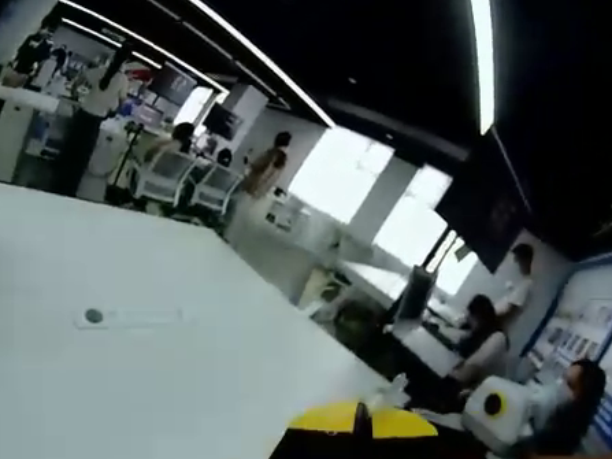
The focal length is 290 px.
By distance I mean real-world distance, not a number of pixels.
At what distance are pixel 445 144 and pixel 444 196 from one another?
336.6cm

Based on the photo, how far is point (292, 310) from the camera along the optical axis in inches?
36.87

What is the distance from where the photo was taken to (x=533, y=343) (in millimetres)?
2902

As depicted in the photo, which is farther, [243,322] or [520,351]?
[520,351]

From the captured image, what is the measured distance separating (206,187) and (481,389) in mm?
3195

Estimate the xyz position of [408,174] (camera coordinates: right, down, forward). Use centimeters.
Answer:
(174.4, -98.9, 477.9)

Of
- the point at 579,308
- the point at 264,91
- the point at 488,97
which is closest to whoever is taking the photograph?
the point at 488,97

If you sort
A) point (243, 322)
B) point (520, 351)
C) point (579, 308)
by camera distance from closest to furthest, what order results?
point (243, 322) < point (579, 308) < point (520, 351)

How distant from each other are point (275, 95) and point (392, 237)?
3.830m

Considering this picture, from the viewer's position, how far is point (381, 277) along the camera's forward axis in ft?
8.779

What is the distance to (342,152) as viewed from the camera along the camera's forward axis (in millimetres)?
5460

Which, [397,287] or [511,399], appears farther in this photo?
[397,287]

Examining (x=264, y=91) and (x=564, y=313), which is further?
(x=264, y=91)

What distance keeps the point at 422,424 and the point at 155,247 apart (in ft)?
2.946

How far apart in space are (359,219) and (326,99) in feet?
7.240

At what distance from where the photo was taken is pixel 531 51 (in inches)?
51.09

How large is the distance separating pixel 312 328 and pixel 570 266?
453.1cm

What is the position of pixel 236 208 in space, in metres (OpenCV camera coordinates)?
(-0.836, -0.255, 3.396)

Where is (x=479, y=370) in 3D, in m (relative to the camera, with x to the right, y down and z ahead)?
(0.986, 0.809, 1.312)

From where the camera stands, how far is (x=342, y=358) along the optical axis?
780mm

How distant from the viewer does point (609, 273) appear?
172.8cm

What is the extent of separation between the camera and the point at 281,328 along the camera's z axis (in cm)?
78.0

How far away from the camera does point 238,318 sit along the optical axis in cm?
71.6
